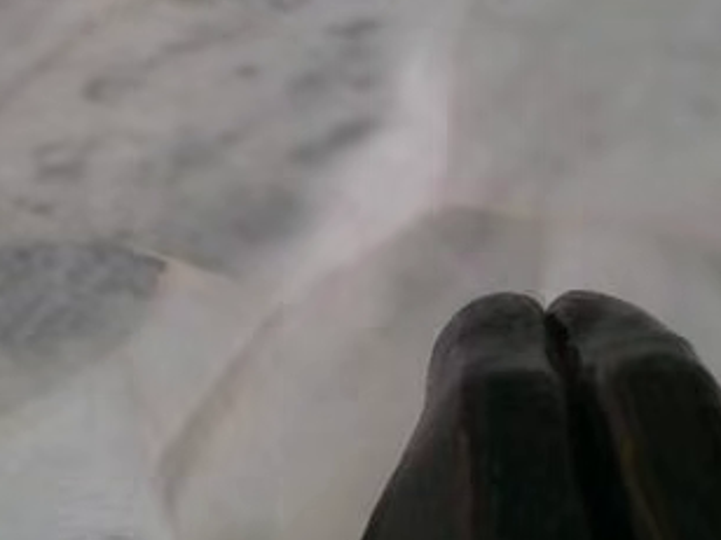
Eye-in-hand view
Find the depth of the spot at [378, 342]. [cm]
73.4 cm.

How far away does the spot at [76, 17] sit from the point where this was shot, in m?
0.870 m.

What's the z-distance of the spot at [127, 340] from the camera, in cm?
76.6 cm.

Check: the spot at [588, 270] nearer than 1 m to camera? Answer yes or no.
Yes.

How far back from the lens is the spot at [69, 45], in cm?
86.2 cm.

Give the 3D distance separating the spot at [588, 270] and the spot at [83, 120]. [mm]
450 mm.

